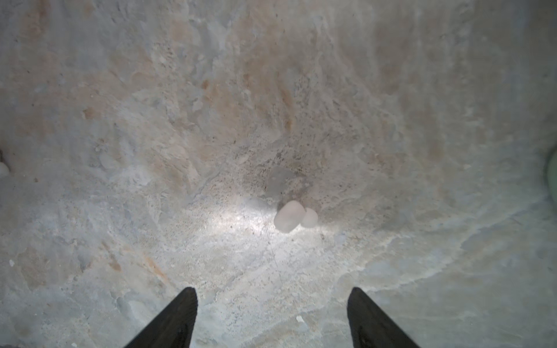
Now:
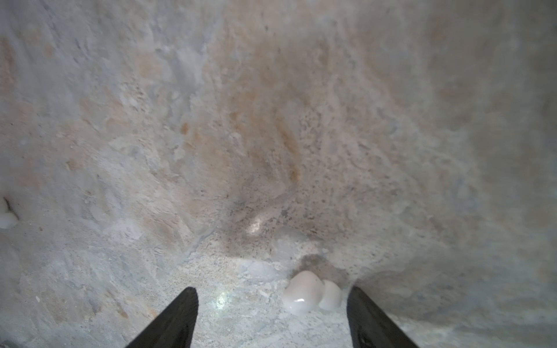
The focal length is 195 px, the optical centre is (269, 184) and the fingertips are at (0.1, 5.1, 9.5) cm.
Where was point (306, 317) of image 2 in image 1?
[289, 245]
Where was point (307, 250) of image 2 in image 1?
[294, 185]
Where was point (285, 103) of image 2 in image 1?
[285, 69]
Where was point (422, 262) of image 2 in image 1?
[372, 189]
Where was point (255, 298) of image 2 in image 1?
[249, 232]
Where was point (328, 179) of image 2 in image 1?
[312, 128]
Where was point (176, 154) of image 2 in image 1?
[195, 106]
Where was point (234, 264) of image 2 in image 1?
[233, 202]
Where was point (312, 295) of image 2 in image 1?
[296, 223]
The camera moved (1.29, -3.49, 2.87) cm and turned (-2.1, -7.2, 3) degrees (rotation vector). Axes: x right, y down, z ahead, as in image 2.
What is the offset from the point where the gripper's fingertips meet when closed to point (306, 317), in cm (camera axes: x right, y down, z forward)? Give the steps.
Match in image 1: (289, 245)
Lens distortion: small
Without the rotation = (289, 245) rotated by (2.1, 7.2, -3) degrees = (317, 237)
Parallax in y = 237 - 317 = -80 px
Pixels from centre = 237 - 184 = 53 px
Depth = (focal length * move down - pixels from centre * move ahead) / parallax = (195 * (-3.49) - 53 * 2.87) / (-80) = (-680.55 - 152.11) / (-80) = -832.66 / (-80) = 10.4 cm
Right of the camera ~ 2.0 cm
Down from the camera ~ 6.6 cm
Offset = (right, down, depth) - fingertips = (2.0, 6.6, 10.4) - (0.1, 5.1, 9.5) = (1.9, 1.5, 0.9) cm
Between the fingers? maybe
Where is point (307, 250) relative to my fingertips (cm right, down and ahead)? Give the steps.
Match in image 1: (294, 185)
Lens distortion: small
Without the rotation = (294, 185) rotated by (2.1, 7.2, -3) degrees = (319, 176)
Parallax in y = 176 - 250 = -74 px
Pixels from centre = 176 - 184 = -8 px
Depth = (focal length * move down - pixels from centre * move ahead) / parallax = (195 * (-3.49) - (-8) * 2.87) / (-74) = (-680.55 - (-22.96)) / (-74) = -657.59 / (-74) = 8.9 cm
Right of the camera ~ 1.7 cm
Down from the camera ~ 2.8 cm
Offset = (right, down, depth) - fingertips = (1.7, 2.8, 8.9) - (0.1, 5.1, 9.5) = (1.6, -2.3, -0.6) cm
Between the fingers? no
